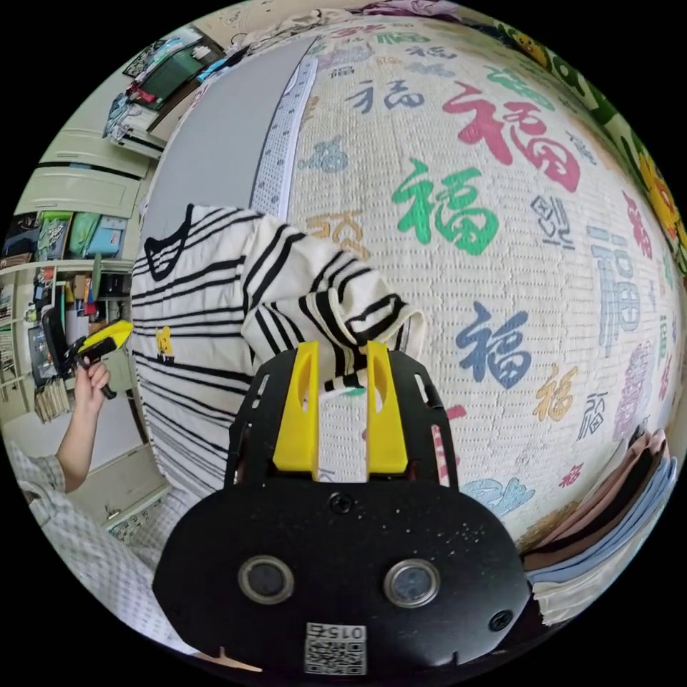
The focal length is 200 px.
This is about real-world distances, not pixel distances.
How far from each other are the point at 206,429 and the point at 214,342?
18.9 centimetres

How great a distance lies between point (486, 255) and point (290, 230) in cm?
22.8

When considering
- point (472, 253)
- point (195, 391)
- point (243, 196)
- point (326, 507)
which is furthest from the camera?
point (195, 391)

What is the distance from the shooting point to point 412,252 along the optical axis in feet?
0.63

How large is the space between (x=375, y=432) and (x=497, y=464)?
0.26 m

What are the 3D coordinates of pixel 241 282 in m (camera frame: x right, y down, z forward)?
(-0.144, -0.094, 0.247)

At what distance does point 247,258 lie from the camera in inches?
9.45

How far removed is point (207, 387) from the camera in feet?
0.99

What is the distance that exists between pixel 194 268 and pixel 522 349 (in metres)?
0.48

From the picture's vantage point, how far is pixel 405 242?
192 millimetres

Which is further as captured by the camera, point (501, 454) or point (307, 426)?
point (501, 454)

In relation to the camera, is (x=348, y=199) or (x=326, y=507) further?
(x=348, y=199)

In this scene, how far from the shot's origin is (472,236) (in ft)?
0.56

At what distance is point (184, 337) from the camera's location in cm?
30.3

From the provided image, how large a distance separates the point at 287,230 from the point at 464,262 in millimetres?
209

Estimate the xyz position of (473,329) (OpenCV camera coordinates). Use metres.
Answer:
(0.133, -0.022, 0.186)

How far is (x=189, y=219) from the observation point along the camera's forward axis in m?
0.27

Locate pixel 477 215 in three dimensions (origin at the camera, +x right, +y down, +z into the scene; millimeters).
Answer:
(143, -146, 162)

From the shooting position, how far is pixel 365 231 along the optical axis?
203 millimetres

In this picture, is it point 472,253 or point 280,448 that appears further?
point 472,253

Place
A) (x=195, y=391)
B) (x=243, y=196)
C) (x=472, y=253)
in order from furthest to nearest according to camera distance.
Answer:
(x=195, y=391) → (x=243, y=196) → (x=472, y=253)

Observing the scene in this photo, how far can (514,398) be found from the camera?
18.1cm

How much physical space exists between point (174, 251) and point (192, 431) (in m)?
0.38
